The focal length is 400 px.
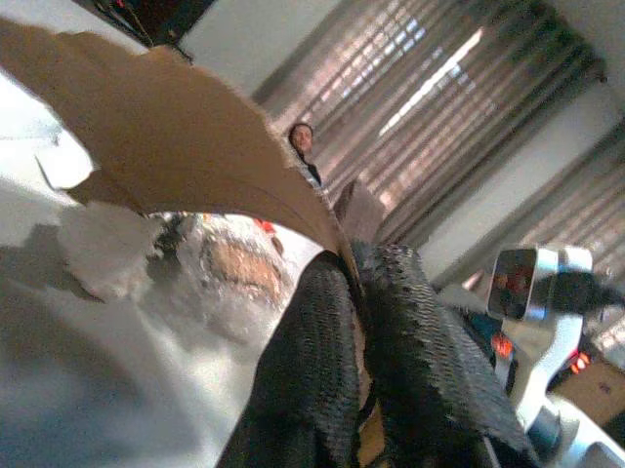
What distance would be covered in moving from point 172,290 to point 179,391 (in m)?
0.081

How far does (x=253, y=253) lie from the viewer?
313 millimetres

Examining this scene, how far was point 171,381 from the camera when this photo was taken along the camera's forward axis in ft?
0.683

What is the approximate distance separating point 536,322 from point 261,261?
0.193m

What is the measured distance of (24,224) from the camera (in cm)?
21.0

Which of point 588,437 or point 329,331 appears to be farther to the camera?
point 588,437

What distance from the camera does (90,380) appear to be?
0.565 feet

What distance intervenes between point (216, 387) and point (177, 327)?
0.045m

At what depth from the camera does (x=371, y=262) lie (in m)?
0.083

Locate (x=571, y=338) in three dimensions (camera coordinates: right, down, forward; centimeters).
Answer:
(12.5, 5.1, 19.4)

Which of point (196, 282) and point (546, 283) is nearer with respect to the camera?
point (546, 283)

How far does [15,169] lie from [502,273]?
0.301m

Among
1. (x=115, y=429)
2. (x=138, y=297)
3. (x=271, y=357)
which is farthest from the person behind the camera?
(x=138, y=297)

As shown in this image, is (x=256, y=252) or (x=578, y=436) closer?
(x=578, y=436)

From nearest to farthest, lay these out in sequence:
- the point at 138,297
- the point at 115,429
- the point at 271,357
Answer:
1. the point at 271,357
2. the point at 115,429
3. the point at 138,297

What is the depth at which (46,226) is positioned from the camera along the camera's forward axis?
0.726ft

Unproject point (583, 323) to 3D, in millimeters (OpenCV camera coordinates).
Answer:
(132, 44, 195)

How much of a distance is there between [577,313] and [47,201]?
0.973 ft

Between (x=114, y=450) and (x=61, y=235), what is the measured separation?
12.4 cm

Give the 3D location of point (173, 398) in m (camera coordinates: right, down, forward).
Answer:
(-0.072, 0.083, 0.200)

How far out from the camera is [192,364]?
0.232 meters

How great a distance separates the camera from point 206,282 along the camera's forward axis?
284mm

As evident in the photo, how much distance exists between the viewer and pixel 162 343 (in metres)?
0.225
